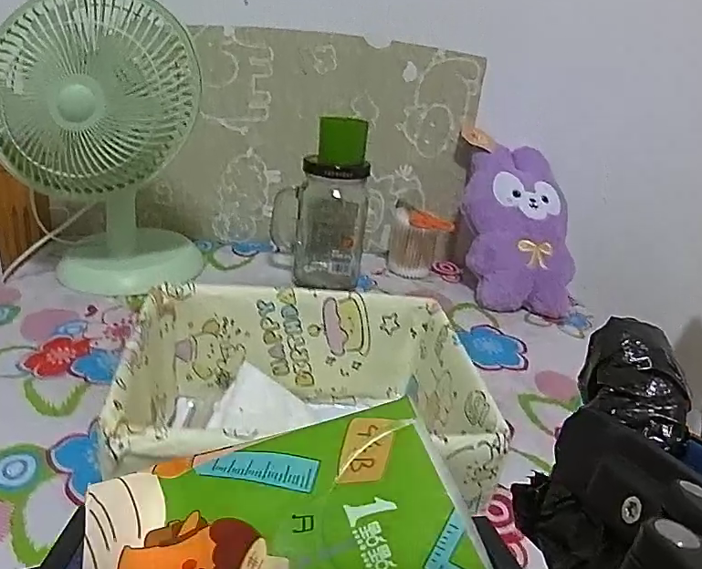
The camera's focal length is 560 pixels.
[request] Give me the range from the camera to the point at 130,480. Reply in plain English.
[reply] Around 0.101 m.
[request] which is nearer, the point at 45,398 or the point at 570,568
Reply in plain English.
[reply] It's the point at 570,568.
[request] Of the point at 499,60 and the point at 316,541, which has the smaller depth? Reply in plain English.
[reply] The closer one is the point at 316,541.
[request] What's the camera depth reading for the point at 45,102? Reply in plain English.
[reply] I'd say 0.421 m.
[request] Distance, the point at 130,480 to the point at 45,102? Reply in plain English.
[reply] Around 0.437 m.
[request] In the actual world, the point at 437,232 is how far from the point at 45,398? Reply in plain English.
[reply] I'd say 0.472 m.
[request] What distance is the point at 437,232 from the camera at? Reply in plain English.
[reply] About 0.672 m.
